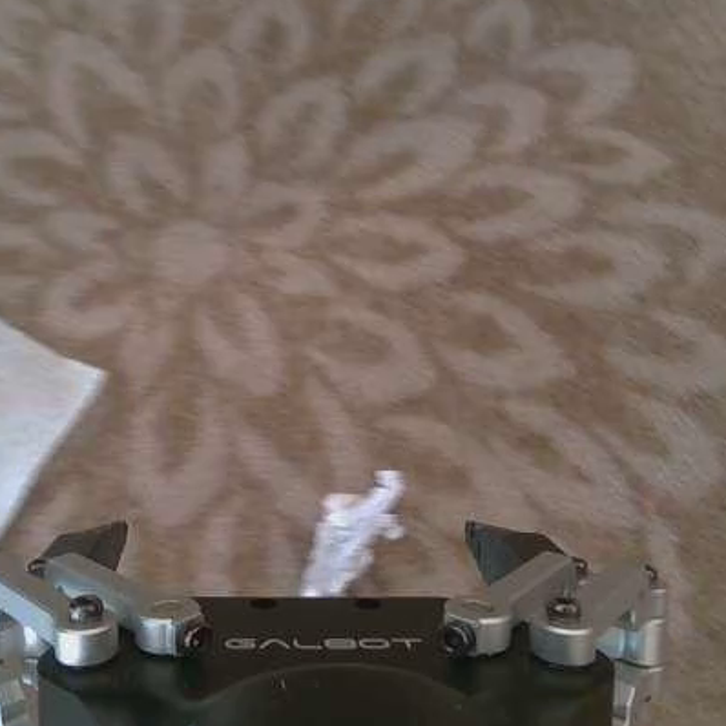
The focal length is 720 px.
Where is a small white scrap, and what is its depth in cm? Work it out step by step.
Position in the image: (354, 520)
Opposite edges: (305, 573), (402, 479)
Size in pixels = √((402 - 305)² + (573 - 479)²) = 135 px
Physical size ≈ 5.1 cm
Depth = focal length × physical size / size in pixels = 720 × 5.1 / 135 = 27.2 cm
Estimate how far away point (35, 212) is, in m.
0.311
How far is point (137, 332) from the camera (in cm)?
29.3
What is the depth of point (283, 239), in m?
0.311
